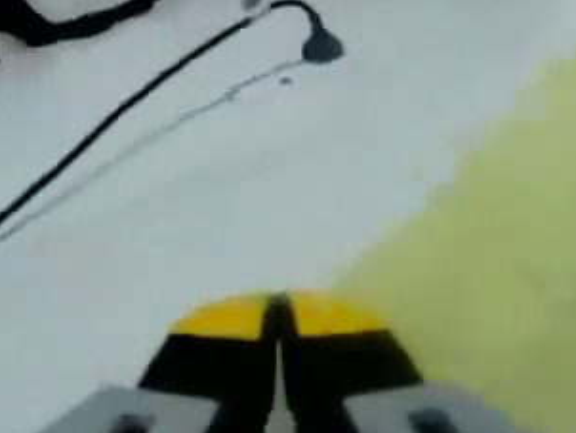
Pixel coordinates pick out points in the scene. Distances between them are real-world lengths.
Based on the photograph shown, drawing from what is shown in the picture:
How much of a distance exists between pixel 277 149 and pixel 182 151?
64 mm

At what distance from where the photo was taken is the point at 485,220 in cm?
16.1

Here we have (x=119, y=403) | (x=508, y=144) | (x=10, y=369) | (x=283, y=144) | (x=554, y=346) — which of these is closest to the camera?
(x=119, y=403)

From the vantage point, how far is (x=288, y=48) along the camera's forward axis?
345 millimetres

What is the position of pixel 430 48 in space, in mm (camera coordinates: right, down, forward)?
(122, -136, 298)

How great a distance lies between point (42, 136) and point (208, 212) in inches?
8.36

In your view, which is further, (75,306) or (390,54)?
(390,54)

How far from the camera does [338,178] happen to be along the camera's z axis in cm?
20.6

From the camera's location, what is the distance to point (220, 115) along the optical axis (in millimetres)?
276

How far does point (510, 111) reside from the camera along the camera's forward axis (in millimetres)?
214

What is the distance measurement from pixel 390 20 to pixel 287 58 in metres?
0.128

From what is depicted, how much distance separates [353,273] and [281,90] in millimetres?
175

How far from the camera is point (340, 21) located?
38.0cm

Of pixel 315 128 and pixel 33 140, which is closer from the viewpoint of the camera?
pixel 315 128

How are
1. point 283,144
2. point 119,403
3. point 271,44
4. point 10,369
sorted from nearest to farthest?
point 119,403
point 10,369
point 283,144
point 271,44

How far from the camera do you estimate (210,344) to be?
0.096 meters

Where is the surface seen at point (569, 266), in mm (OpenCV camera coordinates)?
(111, 28, 131)

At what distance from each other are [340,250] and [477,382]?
0.083 m

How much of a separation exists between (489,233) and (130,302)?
0.515ft

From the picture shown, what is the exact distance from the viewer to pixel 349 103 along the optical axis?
25.8 cm

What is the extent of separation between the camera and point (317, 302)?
0.378 ft

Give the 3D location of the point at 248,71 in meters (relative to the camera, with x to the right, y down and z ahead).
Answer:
(-0.034, -0.123, 0.324)

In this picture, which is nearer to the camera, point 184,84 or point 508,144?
point 508,144
